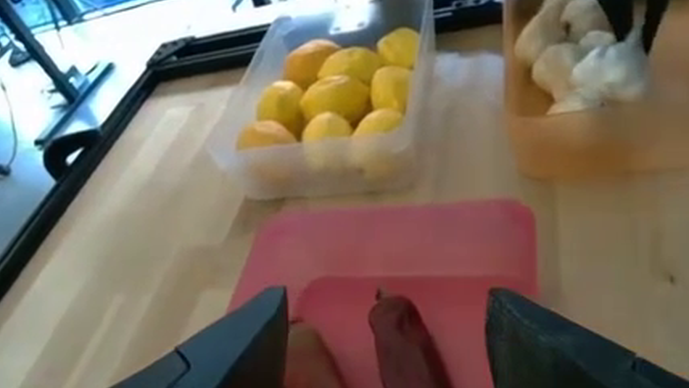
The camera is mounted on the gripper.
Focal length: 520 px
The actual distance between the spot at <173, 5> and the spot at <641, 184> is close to 3.818m.
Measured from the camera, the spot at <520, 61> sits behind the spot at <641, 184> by 0.099m.
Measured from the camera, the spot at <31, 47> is 2.856m away.
